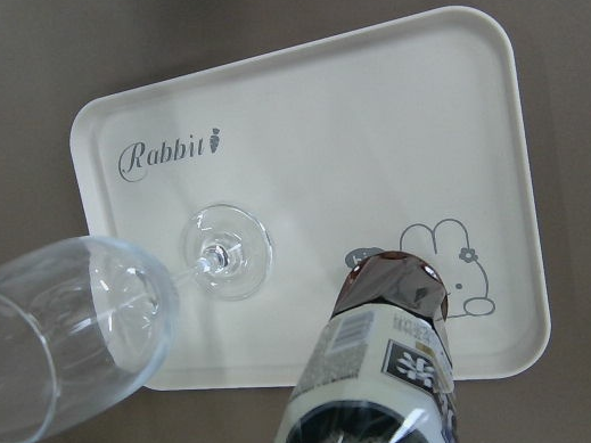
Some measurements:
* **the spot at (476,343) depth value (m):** 0.339
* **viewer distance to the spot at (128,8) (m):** 0.377
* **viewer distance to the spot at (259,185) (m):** 0.367
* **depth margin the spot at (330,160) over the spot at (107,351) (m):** 0.098
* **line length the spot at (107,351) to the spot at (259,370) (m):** 0.164
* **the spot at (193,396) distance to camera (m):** 0.421
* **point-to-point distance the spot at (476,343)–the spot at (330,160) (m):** 0.152
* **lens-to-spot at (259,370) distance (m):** 0.393
